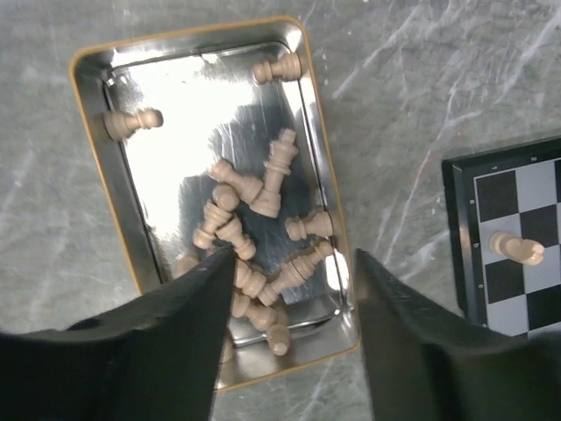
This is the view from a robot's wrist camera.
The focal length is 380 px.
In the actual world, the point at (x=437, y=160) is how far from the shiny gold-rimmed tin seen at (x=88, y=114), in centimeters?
21.7 centimeters.
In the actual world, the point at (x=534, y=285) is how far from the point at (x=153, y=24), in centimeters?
31.5 centimeters.
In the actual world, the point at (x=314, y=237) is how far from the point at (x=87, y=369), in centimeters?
21.5 centimeters.
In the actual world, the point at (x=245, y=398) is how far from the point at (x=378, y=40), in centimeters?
26.5 centimeters.
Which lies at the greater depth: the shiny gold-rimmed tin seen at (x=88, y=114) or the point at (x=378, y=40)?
The point at (x=378, y=40).
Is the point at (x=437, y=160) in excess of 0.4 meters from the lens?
No.
